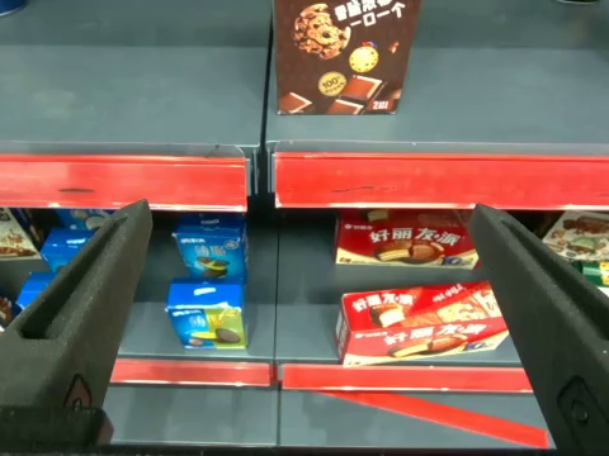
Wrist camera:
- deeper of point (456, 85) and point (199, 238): Point (199, 238).
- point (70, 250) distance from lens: 573mm.
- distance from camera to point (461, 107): 339mm.
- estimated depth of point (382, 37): 283mm.
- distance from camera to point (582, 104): 343mm.
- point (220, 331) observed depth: 579mm.
